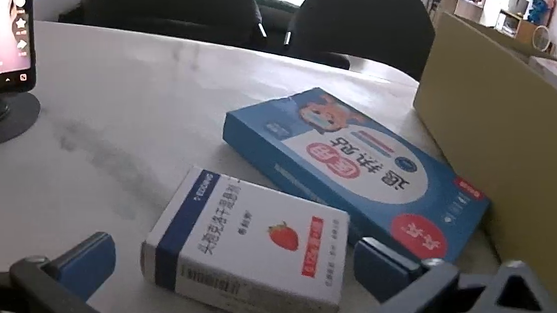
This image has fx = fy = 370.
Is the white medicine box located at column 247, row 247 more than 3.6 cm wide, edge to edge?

Yes

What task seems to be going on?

The gripper seems to be about to pick up a small white medicine box from the table.

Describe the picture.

A gripper's two fingers are open around a white box with a strawberry on it, next to a blue box on a pale table, with a tan box-like object at the right and dark chairs behind.

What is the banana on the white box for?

The fruit pictured on the white box is a red strawberry, not a banana.

